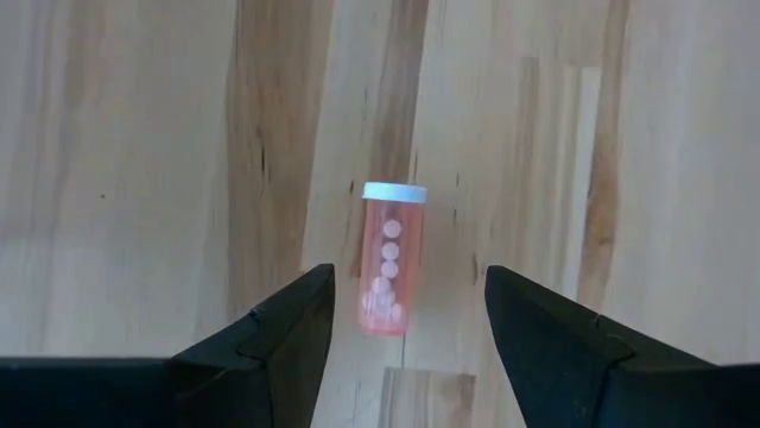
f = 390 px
Are the gripper fingertips closer than 1.4 inches to the pink pill bottle? True or false?
False.

